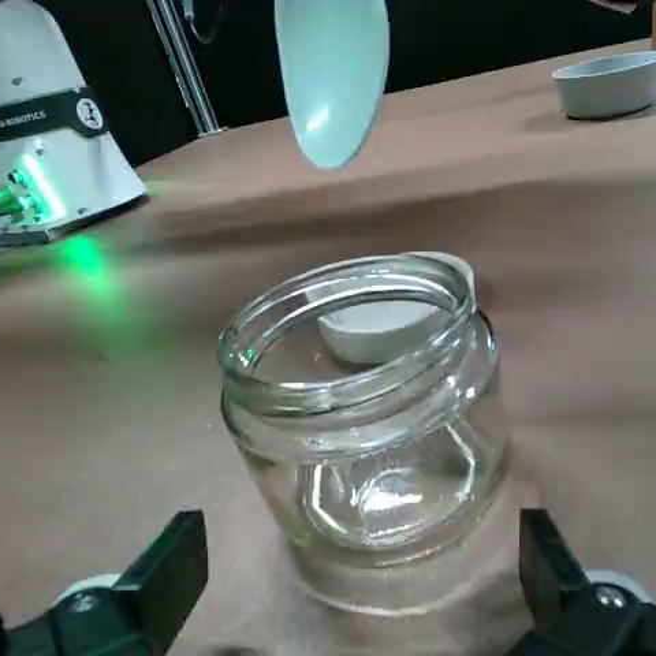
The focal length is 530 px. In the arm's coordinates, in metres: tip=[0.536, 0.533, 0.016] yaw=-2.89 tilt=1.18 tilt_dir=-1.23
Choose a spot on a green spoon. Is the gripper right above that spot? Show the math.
Green spoon: at (331, 75)
Going straight down, the gripper lands at: (375, 542)
Offset right in the picture ≈ -0.014 m
Offset up in the picture ≈ 0.294 m
Picture right, in the arm's axes = (cos(yaw), sin(yaw)) = (cos(-2.89), sin(-2.89)) = (-0.969, -0.249)
Picture up, in the arm's axes = (-sin(yaw), cos(yaw)) = (0.249, -0.969)
Move = offset right * picture right + offset up * picture up = -0.014 * (-0.969, -0.249) + 0.294 * (0.249, -0.969) = (0.087, -0.281) m
Goal = tip + move = (0.536, 0.533) + (0.087, -0.281) = (0.623, 0.252) m
Distance to move = sqrt(0.087^2 + (-0.281)^2) = 0.294 m
Lined up (within 0.02 m)? 0.294 >= 0.02, so no
